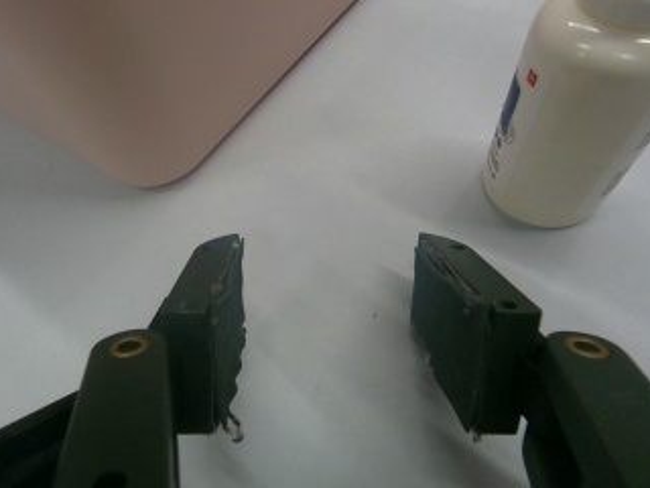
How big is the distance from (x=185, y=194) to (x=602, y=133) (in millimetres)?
112

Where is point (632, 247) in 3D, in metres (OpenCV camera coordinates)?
(0.078, 0.001, 0.118)

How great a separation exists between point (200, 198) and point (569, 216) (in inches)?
4.13

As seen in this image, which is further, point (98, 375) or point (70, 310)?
point (70, 310)

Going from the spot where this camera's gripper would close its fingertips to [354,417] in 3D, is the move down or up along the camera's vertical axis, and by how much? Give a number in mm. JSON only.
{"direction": "down", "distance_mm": 34}

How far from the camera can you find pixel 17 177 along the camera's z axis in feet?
0.50

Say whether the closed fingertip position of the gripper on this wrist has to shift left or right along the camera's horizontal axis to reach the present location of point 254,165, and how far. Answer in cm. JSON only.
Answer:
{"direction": "left", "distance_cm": 2.3}

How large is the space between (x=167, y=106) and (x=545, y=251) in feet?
0.35

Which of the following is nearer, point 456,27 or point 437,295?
point 437,295

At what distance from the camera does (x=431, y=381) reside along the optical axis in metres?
0.11

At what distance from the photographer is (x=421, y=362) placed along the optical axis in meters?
0.11

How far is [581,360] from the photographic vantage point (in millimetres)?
64

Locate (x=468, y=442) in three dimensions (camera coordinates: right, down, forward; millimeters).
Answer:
(31, 43, 99)

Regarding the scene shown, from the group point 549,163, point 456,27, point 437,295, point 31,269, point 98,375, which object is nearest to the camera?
point 98,375

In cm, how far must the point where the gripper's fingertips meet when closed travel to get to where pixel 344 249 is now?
1.4

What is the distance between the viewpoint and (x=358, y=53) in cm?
16.5

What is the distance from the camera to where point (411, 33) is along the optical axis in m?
0.17

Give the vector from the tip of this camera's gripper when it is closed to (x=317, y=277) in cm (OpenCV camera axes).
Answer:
(-0.2, 0.3, 0.9)

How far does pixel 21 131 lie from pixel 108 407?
0.16 metres

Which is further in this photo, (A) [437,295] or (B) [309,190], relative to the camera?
(B) [309,190]

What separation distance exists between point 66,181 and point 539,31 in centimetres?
14.7

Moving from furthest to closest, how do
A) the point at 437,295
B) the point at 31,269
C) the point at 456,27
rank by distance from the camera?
the point at 456,27, the point at 31,269, the point at 437,295

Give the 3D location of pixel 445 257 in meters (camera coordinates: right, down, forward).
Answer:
(0.023, 0.003, 0.086)

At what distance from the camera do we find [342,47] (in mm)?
168

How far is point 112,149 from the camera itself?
120mm

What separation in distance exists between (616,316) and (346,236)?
6.8 cm

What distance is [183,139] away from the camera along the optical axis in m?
0.13
